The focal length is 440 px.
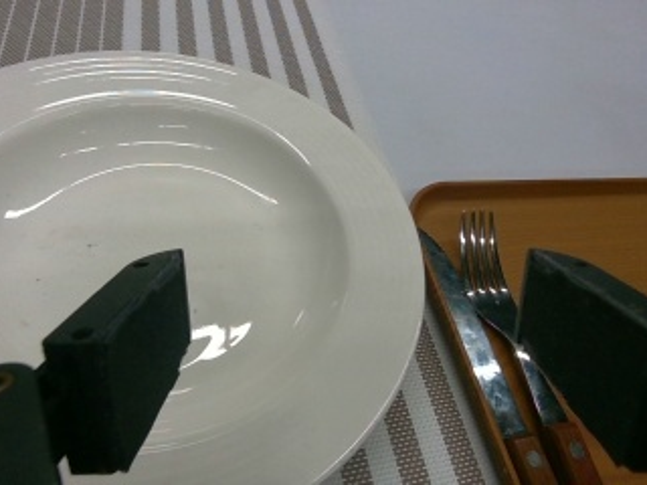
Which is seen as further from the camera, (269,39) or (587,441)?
(269,39)

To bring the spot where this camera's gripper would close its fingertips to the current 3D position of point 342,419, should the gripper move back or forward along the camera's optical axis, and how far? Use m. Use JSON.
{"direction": "forward", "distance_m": 0.027}

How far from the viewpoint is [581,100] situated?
1.213 feet

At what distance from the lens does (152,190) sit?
8.04 inches

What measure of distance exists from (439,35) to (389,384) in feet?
1.083

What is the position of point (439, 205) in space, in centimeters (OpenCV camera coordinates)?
(6.6, -2.1, 24.9)

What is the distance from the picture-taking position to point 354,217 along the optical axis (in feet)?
0.643

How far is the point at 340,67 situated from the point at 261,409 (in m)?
0.247

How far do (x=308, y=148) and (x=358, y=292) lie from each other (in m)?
0.079

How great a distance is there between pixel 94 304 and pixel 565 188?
28.1cm

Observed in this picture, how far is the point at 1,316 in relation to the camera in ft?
0.500

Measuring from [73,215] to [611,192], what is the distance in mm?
316

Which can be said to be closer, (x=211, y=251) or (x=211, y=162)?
(x=211, y=251)

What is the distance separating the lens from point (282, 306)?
18.5 cm

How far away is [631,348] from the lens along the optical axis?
0.060 meters

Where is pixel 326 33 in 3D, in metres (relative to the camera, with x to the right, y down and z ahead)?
(0.002, -0.160, 0.334)

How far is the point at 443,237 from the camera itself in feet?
0.778

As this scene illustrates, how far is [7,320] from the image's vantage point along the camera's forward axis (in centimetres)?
15.3

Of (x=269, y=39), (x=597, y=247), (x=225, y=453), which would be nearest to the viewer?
(x=225, y=453)

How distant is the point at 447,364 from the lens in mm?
197

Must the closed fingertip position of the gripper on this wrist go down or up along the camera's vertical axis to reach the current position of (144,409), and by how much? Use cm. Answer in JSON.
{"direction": "down", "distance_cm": 2.1}

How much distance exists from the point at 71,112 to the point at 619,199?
0.326 metres

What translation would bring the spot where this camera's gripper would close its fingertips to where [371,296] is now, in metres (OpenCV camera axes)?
(0.010, 0.014, 0.060)

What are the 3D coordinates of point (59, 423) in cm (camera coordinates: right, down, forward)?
(-4.0, 2.7, 6.5)

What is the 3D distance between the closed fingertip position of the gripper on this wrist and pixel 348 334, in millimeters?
56

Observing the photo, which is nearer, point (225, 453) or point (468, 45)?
point (225, 453)

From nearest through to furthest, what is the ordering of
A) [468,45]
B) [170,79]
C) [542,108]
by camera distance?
[170,79] → [542,108] → [468,45]
